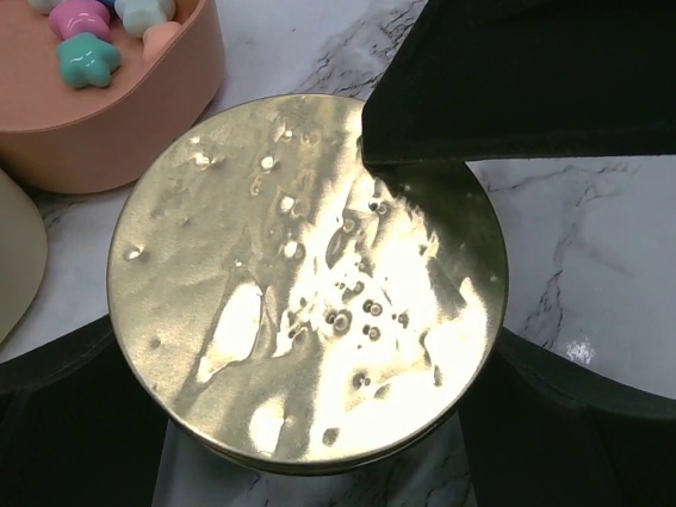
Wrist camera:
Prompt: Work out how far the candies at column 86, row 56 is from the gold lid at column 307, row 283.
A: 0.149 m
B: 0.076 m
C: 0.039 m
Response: A

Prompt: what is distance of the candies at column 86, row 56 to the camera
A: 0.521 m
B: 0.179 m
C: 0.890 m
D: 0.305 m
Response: B

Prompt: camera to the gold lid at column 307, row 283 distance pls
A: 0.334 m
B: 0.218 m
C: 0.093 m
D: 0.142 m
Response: C

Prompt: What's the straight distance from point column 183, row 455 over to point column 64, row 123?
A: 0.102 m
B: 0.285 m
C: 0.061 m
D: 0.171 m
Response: A

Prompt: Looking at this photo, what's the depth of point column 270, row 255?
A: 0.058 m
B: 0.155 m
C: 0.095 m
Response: C

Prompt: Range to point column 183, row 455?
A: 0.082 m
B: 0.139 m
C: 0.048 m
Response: B

